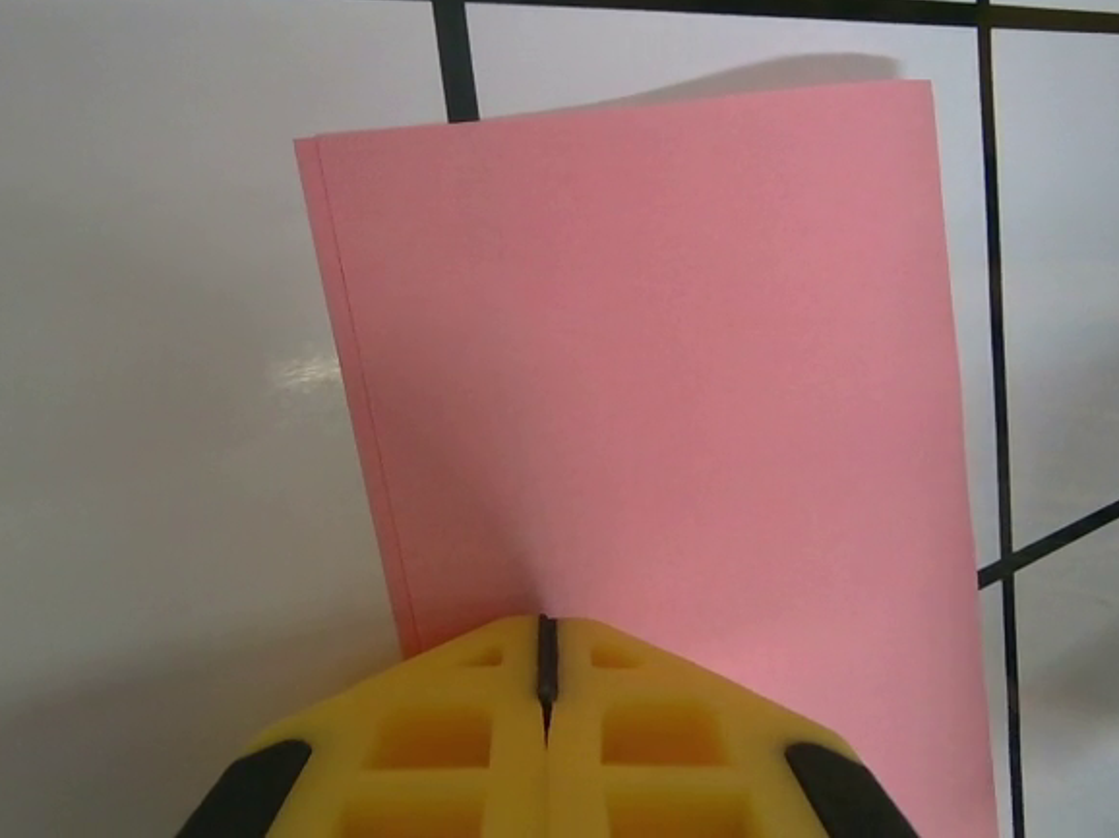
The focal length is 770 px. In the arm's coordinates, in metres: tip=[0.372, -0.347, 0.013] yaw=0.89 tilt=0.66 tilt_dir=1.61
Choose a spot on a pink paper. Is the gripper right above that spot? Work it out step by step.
Pink paper: pixel (645, 339)
Where the gripper would land: (535, 648)
Offset right in the picture ≈ 0.015 m
Offset up in the picture ≈ 0.039 m
Picture right, in the arm's axes = (cos(yaw), sin(yaw)) = (cos(0.89), sin(0.89)) = (0.629, 0.777)
Picture up, in the arm's axes = (-sin(yaw), cos(yaw)) = (-0.777, 0.629)
Move = offset right · picture right + offset up · picture up = 0.015 · (0.629, 0.777) + 0.039 · (-0.777, 0.629) = (-0.021, 0.036) m
Goal = tip + move = (0.372, -0.347) + (-0.021, 0.036) = (0.351, -0.311) m
Distance to move = √((-0.021)² + 0.036²) = 0.042 m
Lined up (within 0.02 m)? 0.042 ≥ 0.02, so no
